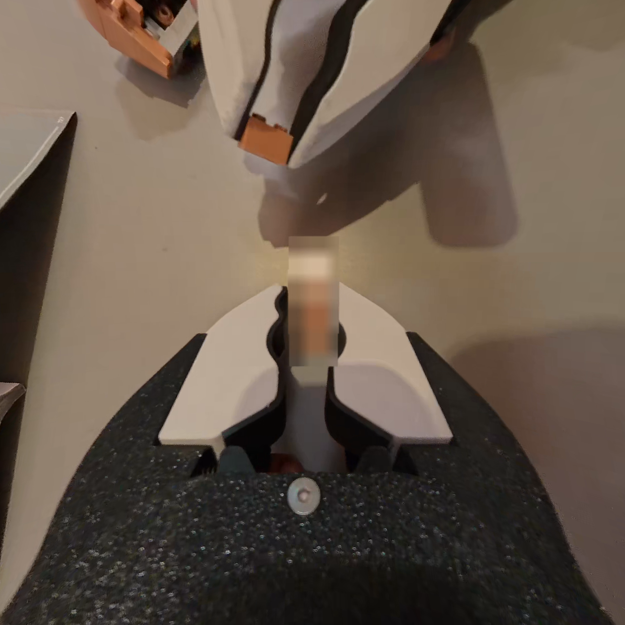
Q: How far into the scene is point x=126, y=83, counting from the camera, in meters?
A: Approximately 0.157 meters.
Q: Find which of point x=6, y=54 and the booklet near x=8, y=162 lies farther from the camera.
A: Point x=6, y=54.
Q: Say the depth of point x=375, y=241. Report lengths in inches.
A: Approximately 5.9 inches.
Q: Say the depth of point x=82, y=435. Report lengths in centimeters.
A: Approximately 14.1 centimeters.
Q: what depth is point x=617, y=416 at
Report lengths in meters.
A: Approximately 0.140 meters.
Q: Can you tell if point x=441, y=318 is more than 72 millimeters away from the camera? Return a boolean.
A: True
